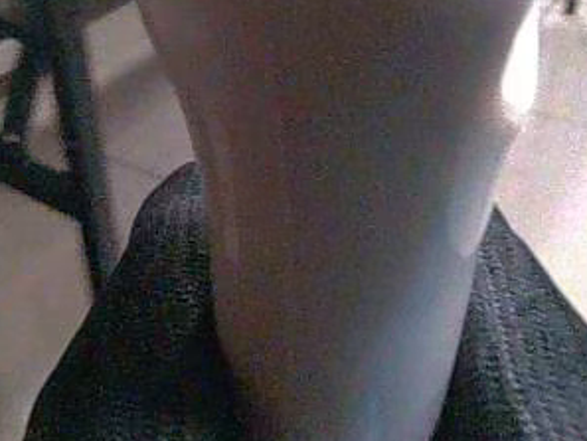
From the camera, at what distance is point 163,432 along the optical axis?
0.058m

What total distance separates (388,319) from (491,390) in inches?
0.47

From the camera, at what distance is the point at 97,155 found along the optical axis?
1.887ft

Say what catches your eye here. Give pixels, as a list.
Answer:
- pale broom handle (352, 68)

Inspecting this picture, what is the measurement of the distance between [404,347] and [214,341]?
15 mm

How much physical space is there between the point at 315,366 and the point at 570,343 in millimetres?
21

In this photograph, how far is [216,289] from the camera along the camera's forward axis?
0.061m

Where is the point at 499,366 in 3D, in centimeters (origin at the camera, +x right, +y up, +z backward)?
(1.5, -1.1, -6.3)

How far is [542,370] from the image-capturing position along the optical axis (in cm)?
6.3

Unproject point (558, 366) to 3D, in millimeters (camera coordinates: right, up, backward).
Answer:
(20, -11, -63)

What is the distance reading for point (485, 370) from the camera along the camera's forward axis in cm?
6.3

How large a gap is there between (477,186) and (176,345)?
2.5 centimetres

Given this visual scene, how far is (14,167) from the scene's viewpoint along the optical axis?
0.623 meters

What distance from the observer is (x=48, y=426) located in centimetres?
6.1

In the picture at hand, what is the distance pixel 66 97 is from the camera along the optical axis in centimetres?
52.7
